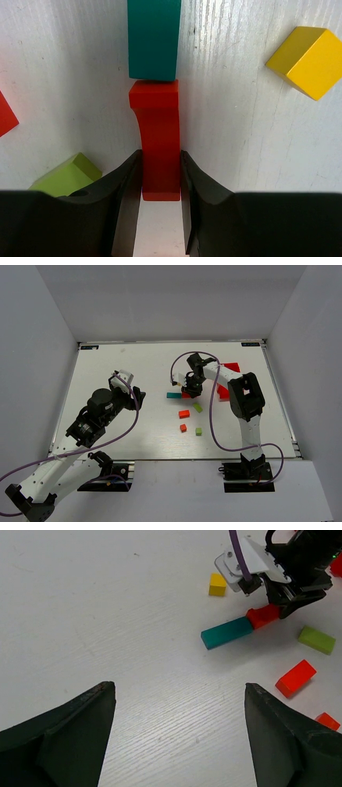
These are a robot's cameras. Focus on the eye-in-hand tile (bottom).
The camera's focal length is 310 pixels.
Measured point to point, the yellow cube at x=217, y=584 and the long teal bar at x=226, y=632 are 8.2 cm apart.
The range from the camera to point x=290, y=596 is 34.9 cm.
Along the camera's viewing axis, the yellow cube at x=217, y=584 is 47.3 cm out.
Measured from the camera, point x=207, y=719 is 40.7 cm away.
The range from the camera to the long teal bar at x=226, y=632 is 44.8 cm.
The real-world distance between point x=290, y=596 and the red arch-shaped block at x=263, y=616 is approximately 10.6 cm.
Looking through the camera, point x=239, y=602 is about 48.5 cm away.
